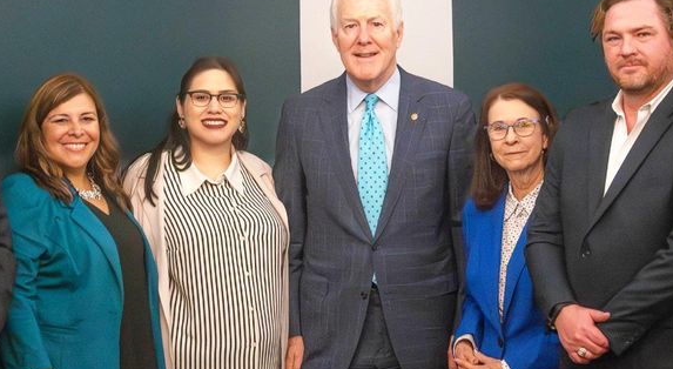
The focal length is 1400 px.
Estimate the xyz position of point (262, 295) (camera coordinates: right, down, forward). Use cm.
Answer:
(-23, 34, 433)

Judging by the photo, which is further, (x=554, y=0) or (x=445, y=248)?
(x=554, y=0)

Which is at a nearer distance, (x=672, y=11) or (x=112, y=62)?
(x=672, y=11)

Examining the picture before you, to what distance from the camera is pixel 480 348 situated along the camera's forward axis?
4186mm

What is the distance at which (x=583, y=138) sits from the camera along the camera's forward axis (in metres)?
3.91

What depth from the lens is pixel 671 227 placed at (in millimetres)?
3765

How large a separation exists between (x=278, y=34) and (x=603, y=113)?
1.85 m

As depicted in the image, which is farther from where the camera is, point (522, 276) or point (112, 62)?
point (112, 62)

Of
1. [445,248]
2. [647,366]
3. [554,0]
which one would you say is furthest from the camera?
[554,0]

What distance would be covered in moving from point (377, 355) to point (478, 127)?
2.52 feet

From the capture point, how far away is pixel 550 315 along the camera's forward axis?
3.82 meters

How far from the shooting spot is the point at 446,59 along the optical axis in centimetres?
556

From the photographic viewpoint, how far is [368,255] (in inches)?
171

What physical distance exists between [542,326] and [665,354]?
456 mm

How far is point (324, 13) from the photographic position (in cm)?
552

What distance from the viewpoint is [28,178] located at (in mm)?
4156

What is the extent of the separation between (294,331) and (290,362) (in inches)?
3.9

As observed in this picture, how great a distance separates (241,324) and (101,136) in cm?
72

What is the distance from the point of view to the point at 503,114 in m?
4.14

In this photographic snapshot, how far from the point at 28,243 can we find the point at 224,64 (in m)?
0.87

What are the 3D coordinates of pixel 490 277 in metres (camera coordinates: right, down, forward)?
(0.45, 0.28, 4.14)

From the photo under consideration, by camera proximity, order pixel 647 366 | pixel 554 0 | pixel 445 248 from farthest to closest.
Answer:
1. pixel 554 0
2. pixel 445 248
3. pixel 647 366

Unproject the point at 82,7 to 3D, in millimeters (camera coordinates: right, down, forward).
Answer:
(-854, -595, 4734)
